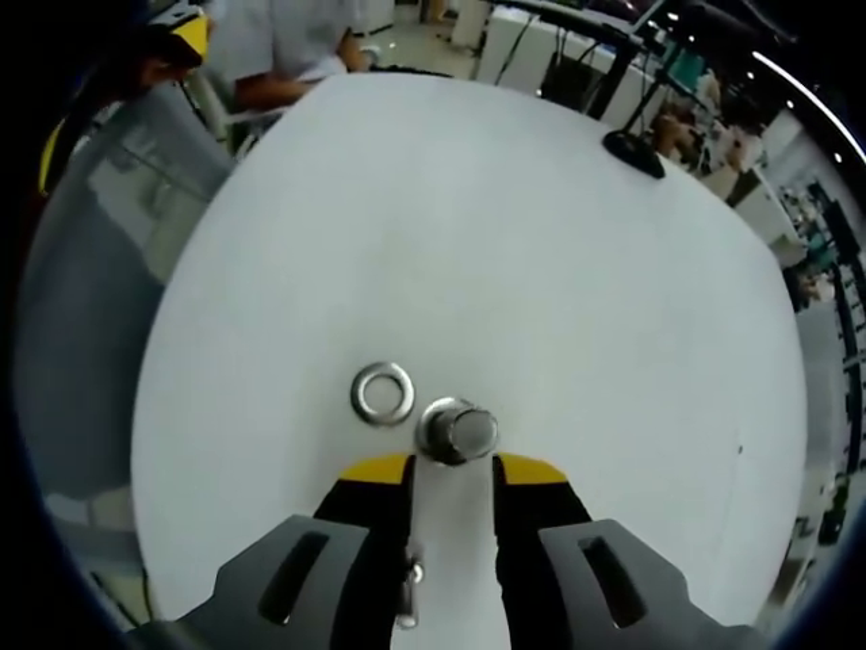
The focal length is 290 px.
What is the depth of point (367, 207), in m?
0.198
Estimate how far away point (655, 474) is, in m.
0.153
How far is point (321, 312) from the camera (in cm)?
16.7
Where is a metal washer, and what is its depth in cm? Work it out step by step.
Position in the image: (376, 371)
Opposite edges: (382, 362), (382, 425)
Apparent span = 425 − 362 = 63 px
Actual span ≈ 3.6 cm
Depth = focal length × actual span / apparent span = 290 × 3.6 / 63 = 16.6 cm
